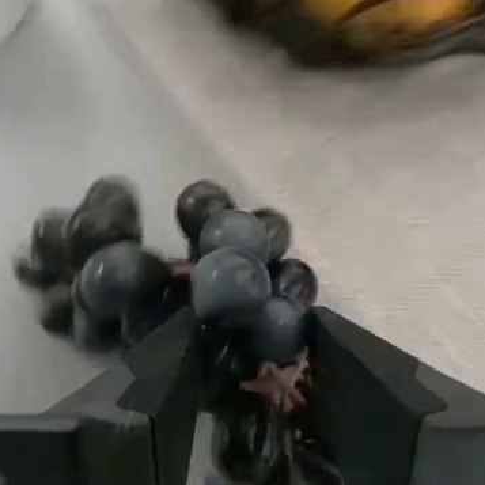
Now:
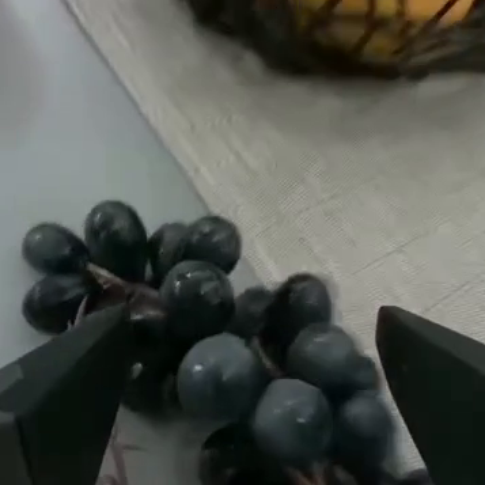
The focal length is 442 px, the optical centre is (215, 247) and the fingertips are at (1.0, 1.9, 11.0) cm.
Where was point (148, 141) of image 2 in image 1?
[194, 141]
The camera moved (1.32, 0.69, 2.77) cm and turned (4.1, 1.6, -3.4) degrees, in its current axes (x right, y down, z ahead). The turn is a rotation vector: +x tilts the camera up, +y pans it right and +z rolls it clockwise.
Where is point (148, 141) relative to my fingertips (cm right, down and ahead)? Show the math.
In image 1: (194, 141)
Lens distortion: small
Without the rotation = (194, 141) rotated by (-4.1, -1.6, 3.4) degrees = (187, 172)
Shift in x = 187 − 148 = 39 px
Pixels from centre = 187 − 215 = -28 px
Depth = (focal length × move right − pixels from centre × move ahead) ÷ shift = (442 × 1.32 − (-28) × 2.77) ÷ 39 = (583.44 − (-77.56)) ÷ 39 = 661 ÷ 39 = 16.9 cm
Right of the camera = (x − centre x) × depth ÷ focal length = (148 − 215) × 16.9 ÷ 442 = -2.6 cm
Down from the camera = (y − centre y) × depth ÷ focal length = (141 − 247) × 16.9 ÷ 442 = -4.1 cm
Offset = (right, down, depth) − fingertips = (-2.6, -4.1, 16.9) − (1.0, 1.9, 11.0) = (-3.6, -6.0, 5.9) cm
Between the fingers? no
